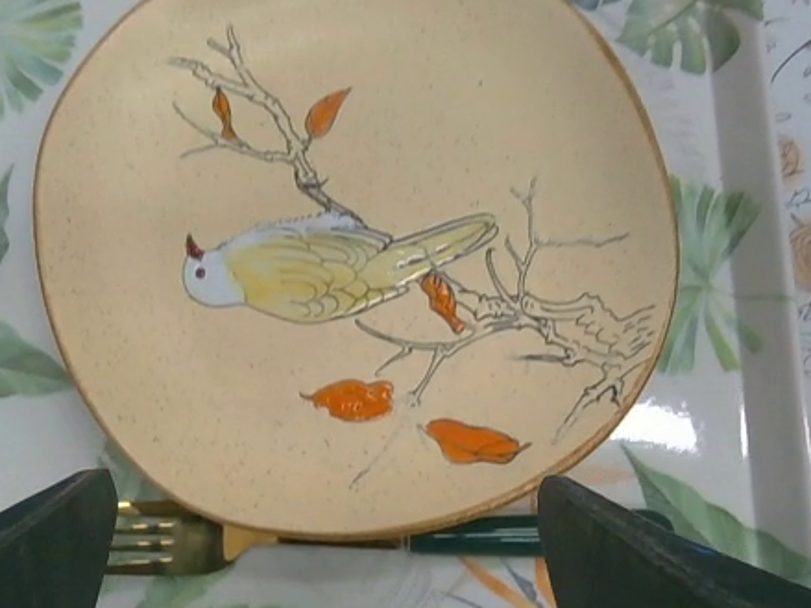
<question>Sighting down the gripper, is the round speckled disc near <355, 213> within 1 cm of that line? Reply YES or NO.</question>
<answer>NO</answer>
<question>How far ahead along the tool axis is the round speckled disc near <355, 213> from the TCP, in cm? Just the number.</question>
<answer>12.3</answer>
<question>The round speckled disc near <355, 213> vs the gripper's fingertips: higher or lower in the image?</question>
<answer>higher</answer>
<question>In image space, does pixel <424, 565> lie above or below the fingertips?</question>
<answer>below</answer>
